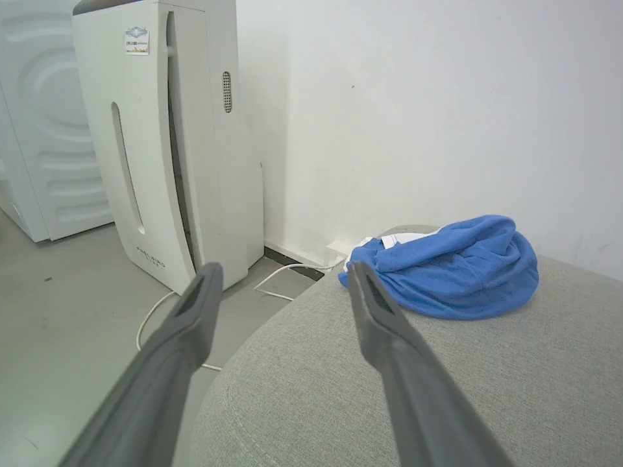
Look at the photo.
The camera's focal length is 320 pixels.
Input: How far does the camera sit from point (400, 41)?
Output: 649 millimetres or so.
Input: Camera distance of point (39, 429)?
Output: 570 millimetres or so.
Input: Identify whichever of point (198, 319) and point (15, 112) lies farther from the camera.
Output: My answer is point (15, 112).
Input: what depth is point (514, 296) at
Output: It's roughly 347 millimetres from the lens.
